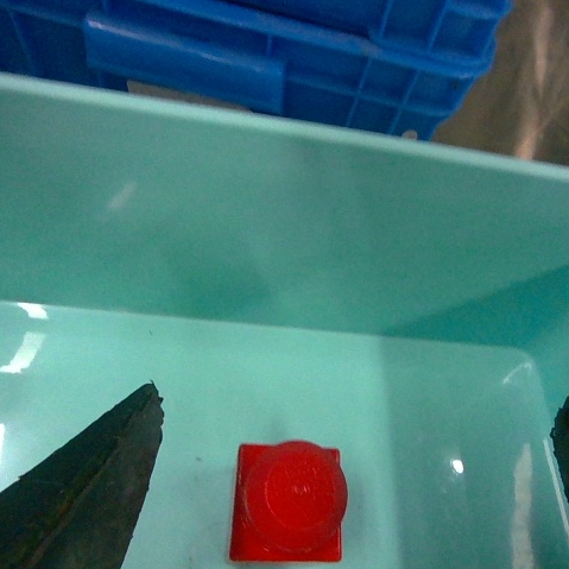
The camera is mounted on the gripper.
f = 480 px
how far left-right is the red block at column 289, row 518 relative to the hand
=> Left: 0.015 meters.
